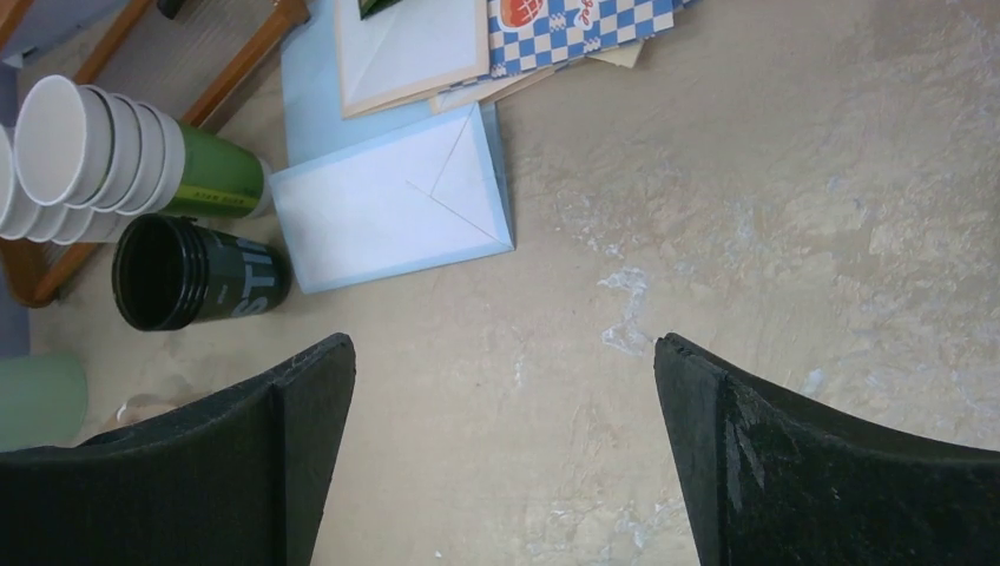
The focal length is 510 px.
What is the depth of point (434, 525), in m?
0.401
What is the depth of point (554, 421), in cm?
36.5
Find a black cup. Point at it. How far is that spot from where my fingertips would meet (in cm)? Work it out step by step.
Where the fingertips would meet: at (503, 344), depth ~ 15.0 cm
Black cup: at (192, 274), depth ~ 36.7 cm
Ahead = object depth - fingertip depth = 36.7 - 15.0 = 21.7 cm
Right of the fingertips ~ -22.7 cm
Down from the fingertips ~ -2.8 cm
Total distance = sqrt(ahead**2 + right**2 + down**2) = sqrt(21.7**2 + (-22.7)**2 + (-2.8)**2) = 31.5 cm
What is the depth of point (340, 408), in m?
0.136
